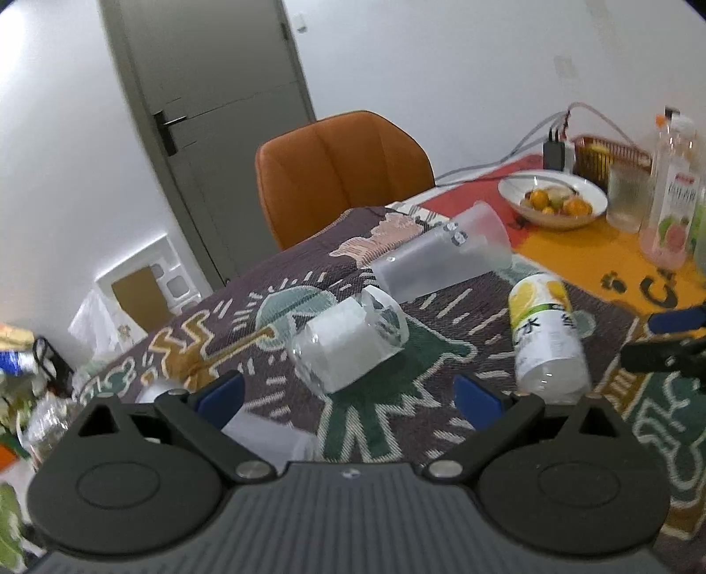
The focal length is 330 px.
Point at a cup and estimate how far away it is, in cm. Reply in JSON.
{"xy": [459, 250], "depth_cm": 33.0}
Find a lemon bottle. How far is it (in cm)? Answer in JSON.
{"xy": [550, 361], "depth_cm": 20.1}
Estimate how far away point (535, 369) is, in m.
0.207
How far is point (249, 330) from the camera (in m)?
0.391
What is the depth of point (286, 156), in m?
0.695
